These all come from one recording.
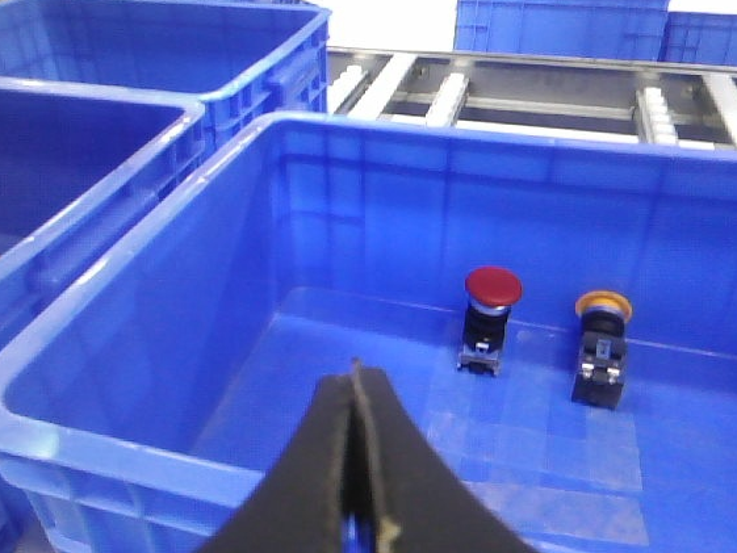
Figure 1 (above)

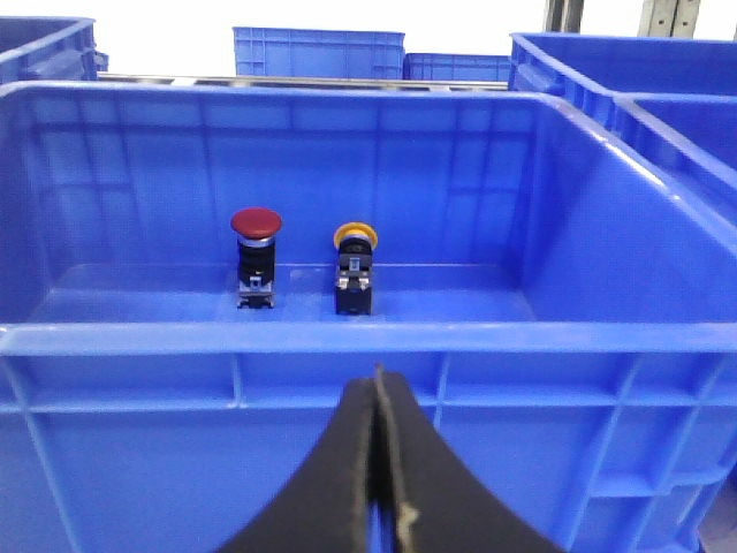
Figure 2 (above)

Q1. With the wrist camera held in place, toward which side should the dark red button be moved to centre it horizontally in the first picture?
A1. left

